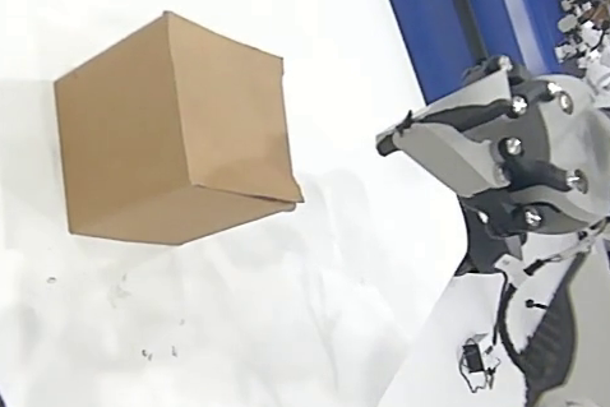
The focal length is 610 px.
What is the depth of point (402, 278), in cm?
61.7
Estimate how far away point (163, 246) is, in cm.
34.3
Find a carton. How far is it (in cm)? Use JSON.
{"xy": [174, 132], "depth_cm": 25.5}
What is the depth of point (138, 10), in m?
0.376
